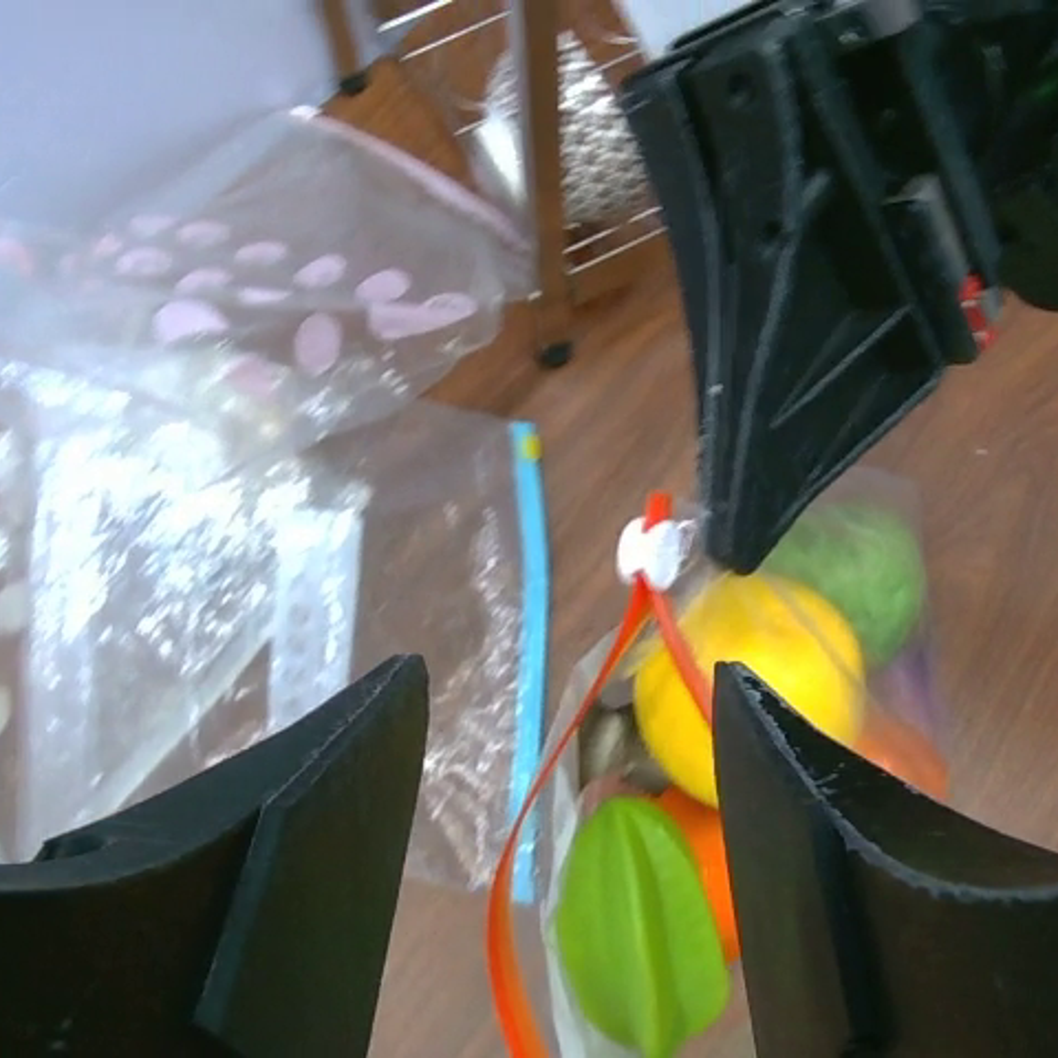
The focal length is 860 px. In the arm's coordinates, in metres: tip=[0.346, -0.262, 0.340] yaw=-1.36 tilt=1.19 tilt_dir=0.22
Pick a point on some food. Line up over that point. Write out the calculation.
Food: at (765, 622)
Spot straight below the gripper: (602, 764)
Error right in the picture ≈ 0.053 m
Error up in the picture ≈ 0.040 m
Picture right, in the arm's axes = (cos(yaw), sin(yaw)) = (cos(-1.36), sin(-1.36)) = (0.209, -0.978)
Picture up, in the arm's axes = (-sin(yaw), cos(yaw)) = (0.978, 0.209)
Move = error right × picture right + error up × picture up = 0.053 × (0.209, -0.978) + 0.040 × (0.978, 0.209) = (0.050, -0.043) m
New position = tip + move = (0.346, -0.262) + (0.050, -0.043) = (0.396, -0.305) m
Distance to move = √(0.050² + (-0.043)²) = 0.066 m
Lined up before moving (within 0.02 m)? 0.066 ≥ 0.02, so no
